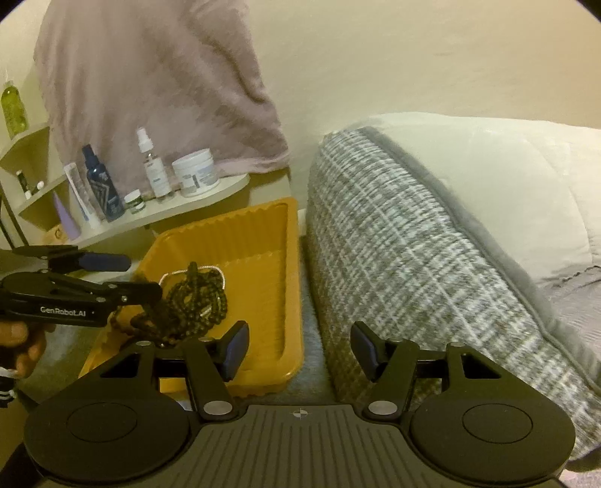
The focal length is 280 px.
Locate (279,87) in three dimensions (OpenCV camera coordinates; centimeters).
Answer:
(-3.3, -27.6, 39.1)

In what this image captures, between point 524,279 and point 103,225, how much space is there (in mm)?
573

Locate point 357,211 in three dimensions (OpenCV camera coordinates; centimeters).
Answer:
(4.4, -3.7, 21.4)

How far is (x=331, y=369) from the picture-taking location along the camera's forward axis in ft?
0.71

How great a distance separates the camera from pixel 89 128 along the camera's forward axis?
1.153 feet

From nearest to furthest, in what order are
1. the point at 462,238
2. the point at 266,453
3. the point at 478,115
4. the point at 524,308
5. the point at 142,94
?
the point at 266,453, the point at 524,308, the point at 462,238, the point at 142,94, the point at 478,115

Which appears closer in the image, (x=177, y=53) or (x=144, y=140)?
(x=177, y=53)

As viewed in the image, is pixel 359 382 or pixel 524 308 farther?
pixel 359 382

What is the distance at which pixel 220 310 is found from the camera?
0.976 feet

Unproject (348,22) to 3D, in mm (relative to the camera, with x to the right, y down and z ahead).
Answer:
(77, -380, 326)

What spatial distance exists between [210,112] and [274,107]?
96 millimetres

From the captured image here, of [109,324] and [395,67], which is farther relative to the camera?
[395,67]

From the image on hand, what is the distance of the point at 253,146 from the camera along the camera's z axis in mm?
401

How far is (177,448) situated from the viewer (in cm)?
4.0

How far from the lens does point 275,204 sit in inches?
14.22

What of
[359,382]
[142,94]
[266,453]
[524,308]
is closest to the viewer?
[266,453]

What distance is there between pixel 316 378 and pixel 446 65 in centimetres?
52.4

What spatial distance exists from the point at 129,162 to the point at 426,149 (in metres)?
0.46

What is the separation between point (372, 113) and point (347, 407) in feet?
1.55

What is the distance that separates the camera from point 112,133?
36.5 cm

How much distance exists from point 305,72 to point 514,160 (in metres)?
0.34

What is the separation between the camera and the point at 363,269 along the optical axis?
0.19 meters

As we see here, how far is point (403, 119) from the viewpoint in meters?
0.32
